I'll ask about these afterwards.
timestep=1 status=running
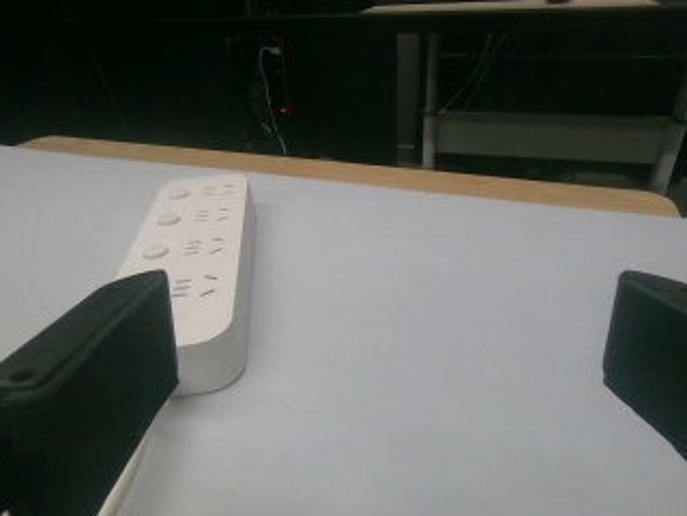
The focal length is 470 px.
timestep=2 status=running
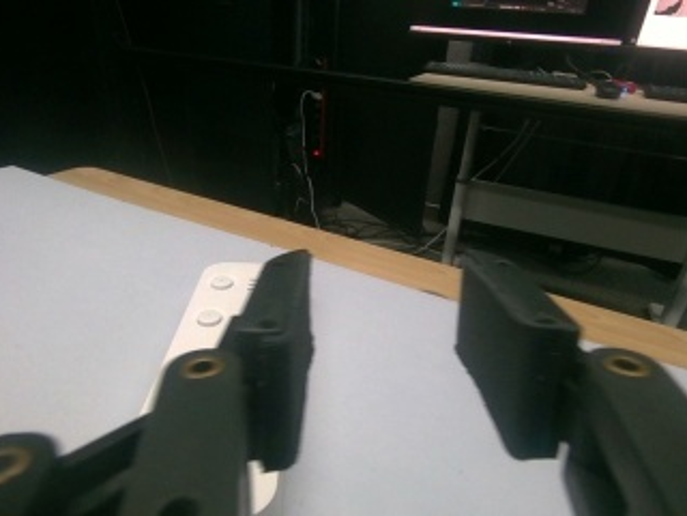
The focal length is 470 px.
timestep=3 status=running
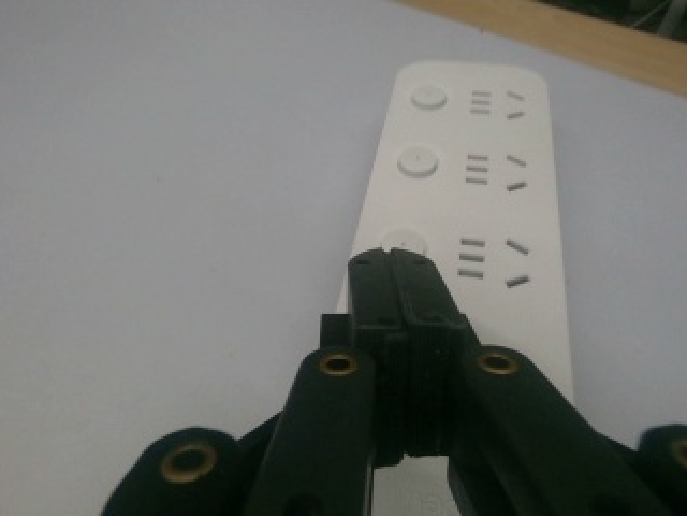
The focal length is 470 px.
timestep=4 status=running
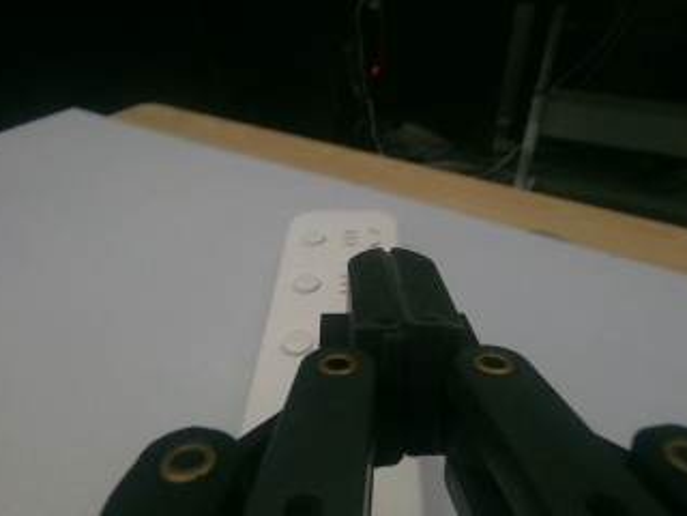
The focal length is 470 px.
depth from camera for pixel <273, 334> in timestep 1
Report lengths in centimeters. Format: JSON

{"answer_cm": 25.8}

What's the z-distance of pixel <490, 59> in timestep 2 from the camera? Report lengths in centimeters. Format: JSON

{"answer_cm": 165.8}

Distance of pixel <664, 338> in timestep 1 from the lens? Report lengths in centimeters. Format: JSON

{"answer_cm": 7.9}

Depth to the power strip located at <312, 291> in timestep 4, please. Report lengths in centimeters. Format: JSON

{"answer_cm": 24.7}

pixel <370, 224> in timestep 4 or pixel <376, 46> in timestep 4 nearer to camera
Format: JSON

{"answer": "pixel <370, 224> in timestep 4"}

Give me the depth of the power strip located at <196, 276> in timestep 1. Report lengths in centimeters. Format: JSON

{"answer_cm": 25.3}

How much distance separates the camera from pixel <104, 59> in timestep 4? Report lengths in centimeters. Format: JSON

{"answer_cm": 107.2}

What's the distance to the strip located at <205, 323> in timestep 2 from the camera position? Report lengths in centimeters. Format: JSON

{"answer_cm": 28.5}

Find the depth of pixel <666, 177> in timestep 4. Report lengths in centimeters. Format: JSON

{"answer_cm": 195.1}

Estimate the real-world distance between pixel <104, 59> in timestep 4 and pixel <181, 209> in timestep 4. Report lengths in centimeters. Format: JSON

{"answer_cm": 91.6}

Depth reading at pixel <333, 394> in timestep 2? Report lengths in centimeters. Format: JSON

{"answer_cm": 28.6}

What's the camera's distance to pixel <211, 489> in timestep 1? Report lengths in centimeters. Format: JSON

{"answer_cm": 17.9}

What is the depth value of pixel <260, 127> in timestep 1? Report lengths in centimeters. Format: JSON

{"answer_cm": 206.5}

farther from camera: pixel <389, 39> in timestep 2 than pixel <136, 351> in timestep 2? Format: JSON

{"answer": true}

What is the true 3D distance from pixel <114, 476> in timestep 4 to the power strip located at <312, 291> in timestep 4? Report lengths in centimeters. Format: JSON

{"answer_cm": 12.2}

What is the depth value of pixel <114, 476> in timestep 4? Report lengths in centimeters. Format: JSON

{"answer_cm": 19.8}

